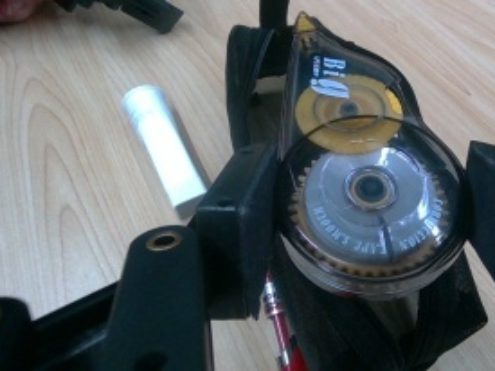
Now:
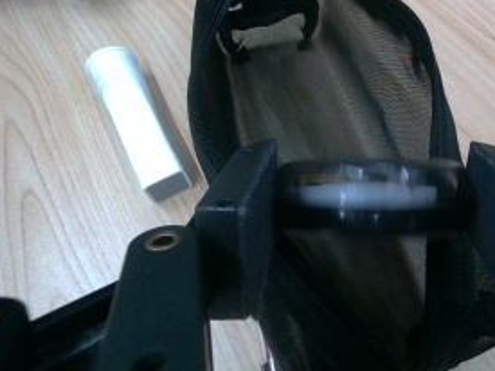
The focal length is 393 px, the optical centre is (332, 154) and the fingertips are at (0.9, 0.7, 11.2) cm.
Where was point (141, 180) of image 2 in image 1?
[171, 200]
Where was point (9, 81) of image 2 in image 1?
[48, 111]
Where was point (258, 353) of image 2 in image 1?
[269, 349]
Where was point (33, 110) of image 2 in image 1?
[70, 137]
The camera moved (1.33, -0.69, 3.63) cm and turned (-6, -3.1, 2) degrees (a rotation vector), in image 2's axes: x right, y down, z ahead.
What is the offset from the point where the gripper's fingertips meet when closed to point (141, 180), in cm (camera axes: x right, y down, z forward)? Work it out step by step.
Match in image 1: (171, 200)
Lens distortion: small
Without the rotation = (171, 200) rotated by (6, 3.1, -2) degrees = (197, 163)
Disparity in x = 197 - 141 = 56 px
Pixels from centre = 197 - 332 = -135 px
Depth = (focal length × move right - pixels from centre × move ahead) / disparity = (393 × 1.33 - (-135) × 3.63) / 56 = (522.69 - (-490.05)) / 56 = 1012.74 / 56 = 18.1 cm
Right of the camera = (x - centre x) × depth / focal length = (141 - 332) × 18.1 / 393 = -8.8 cm
Down from the camera = (y - centre y) × depth / focal length = (180 - 154) × 18.1 / 393 = 1.2 cm
From the fingertips = (right, down, depth) - fingertips = (-8.8, 1.2, 18.1) - (0.9, 0.7, 11.2) = (-9.7, 0.5, 6.9) cm
Between the fingers? no
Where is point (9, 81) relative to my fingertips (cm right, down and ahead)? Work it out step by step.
Match in image 1: (48, 111)
Lens distortion: small
Without the rotation = (48, 111) rotated by (6, 3.1, -2) degrees = (73, 81)
Disparity in x = 73 - 9 = 64 px
Pixels from centre = 73 - 332 = -259 px
Depth = (focal length × move right - pixels from centre × move ahead) / disparity = (393 × 1.33 - (-259) × 3.63) / 64 = (522.69 - (-940.17)) / 64 = 1462.86 / 64 = 22.9 cm
Right of the camera ≈ -19.0 cm
Down from the camera ≈ -4.2 cm
From the fingertips = (right, down, depth) - fingertips = (-19.0, -4.2, 22.9) - (0.9, 0.7, 11.2) = (-19.9, -4.9, 11.7) cm
Between the fingers? no
